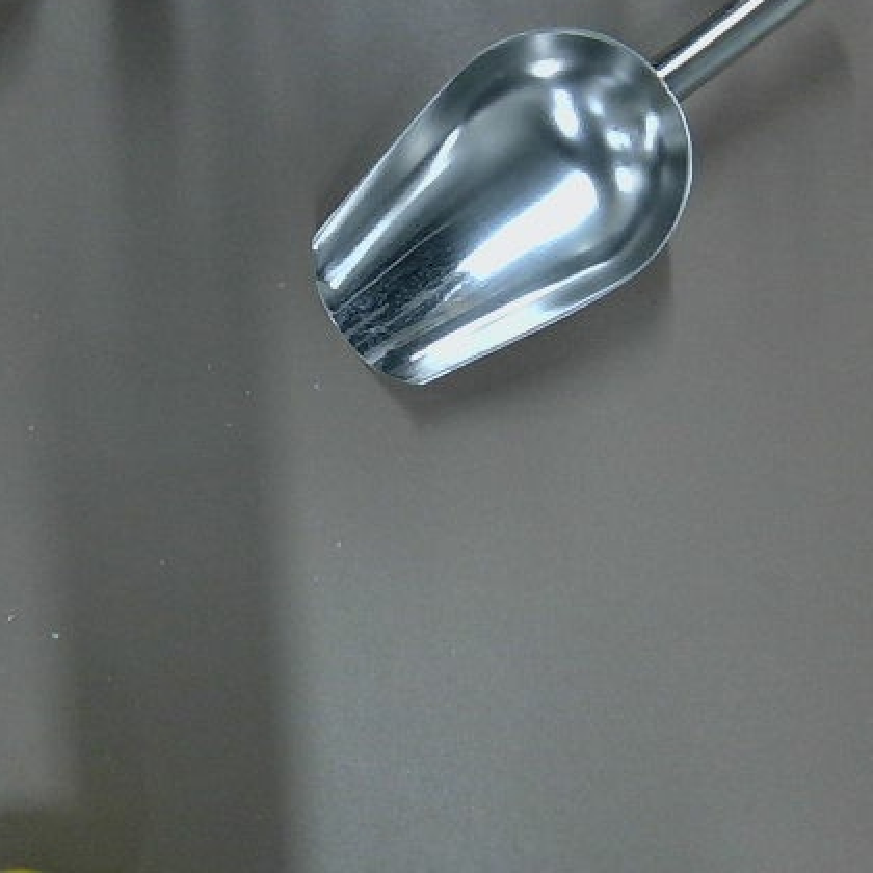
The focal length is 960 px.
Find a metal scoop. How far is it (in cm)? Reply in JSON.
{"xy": [531, 188], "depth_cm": 35.4}
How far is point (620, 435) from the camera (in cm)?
37.7
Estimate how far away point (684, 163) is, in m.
0.335
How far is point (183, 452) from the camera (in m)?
0.382
